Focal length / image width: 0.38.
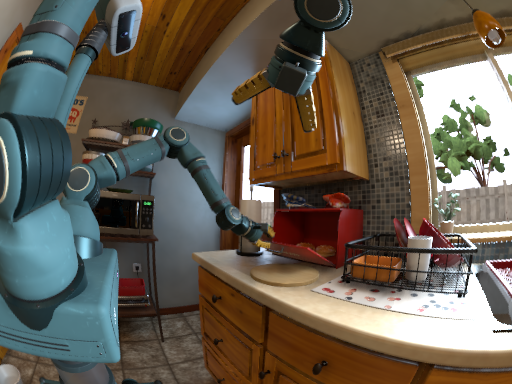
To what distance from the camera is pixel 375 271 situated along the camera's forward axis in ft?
1.509

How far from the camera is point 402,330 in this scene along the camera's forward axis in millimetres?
223

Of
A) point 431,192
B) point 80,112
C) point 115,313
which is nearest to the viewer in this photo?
point 115,313

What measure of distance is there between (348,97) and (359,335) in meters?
0.991

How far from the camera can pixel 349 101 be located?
83.9cm

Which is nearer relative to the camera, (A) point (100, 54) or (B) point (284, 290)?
(B) point (284, 290)

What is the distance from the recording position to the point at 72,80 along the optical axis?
0.767 ft

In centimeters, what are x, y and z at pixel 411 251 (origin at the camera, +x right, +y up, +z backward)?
(39.3, -15.1, -36.7)

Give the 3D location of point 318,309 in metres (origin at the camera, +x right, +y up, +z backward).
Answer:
(0.144, -0.271, -0.378)

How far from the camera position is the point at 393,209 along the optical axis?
764 millimetres

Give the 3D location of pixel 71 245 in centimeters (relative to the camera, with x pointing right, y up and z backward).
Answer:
(-24.6, -7.1, -16.9)

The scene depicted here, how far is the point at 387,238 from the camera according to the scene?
2.529 feet

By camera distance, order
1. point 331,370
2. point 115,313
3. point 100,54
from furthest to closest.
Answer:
point 100,54 → point 331,370 → point 115,313

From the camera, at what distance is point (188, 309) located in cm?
176.5

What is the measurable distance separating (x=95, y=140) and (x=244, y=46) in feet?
4.318

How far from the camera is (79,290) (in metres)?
0.160

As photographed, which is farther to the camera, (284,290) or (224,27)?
(224,27)

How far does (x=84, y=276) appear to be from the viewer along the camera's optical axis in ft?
0.603

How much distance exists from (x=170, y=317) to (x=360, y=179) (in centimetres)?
207.7

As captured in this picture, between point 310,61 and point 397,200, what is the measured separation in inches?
32.87

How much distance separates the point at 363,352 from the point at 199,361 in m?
1.336

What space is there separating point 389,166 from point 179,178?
179.3 cm

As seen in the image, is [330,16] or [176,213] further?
[176,213]
